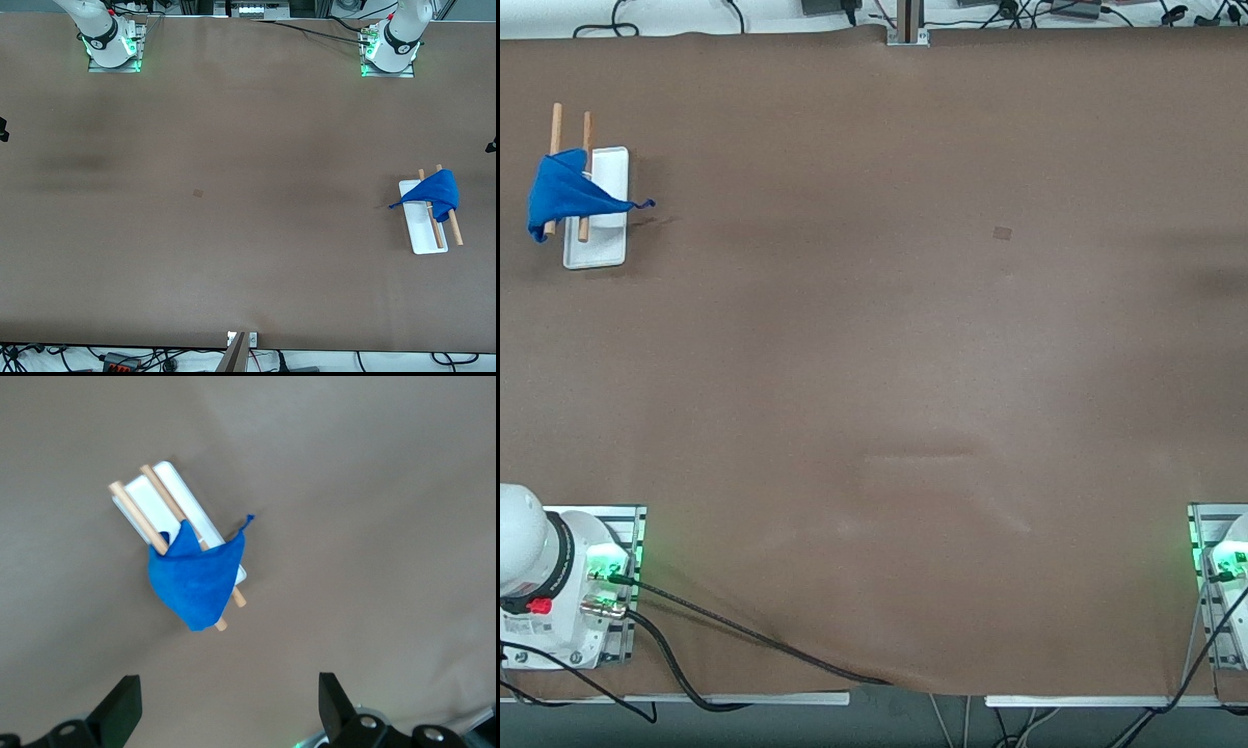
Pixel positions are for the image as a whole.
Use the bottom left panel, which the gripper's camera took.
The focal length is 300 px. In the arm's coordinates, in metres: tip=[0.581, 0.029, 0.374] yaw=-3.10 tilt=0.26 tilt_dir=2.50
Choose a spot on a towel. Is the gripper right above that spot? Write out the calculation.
Towel: pixel (195, 579)
Spot straight below the gripper: (205, 568)
Offset right in the image ≈ -0.014 m
Offset up in the image ≈ -0.012 m
Image right, in the arm's axes = (cos(yaw), sin(yaw)) = (cos(-3.10), sin(-3.10)) = (-0.999, -0.042)
Image up, in the arm's axes = (-sin(yaw), cos(yaw)) = (0.042, -0.999)
Move = offset right × image right + offset up × image up = -0.014 × (-0.999, -0.042) + (-0.012) × (0.042, -0.999) = (0.013, 0.013) m
Goal = tip + move = (0.581, 0.029) + (0.013, 0.013) = (0.594, 0.042) m
Length of the move = √(0.013² + 0.013²) = 0.018 m
Lined up (within 0.02 m)? 0.018 < 0.02, so yes
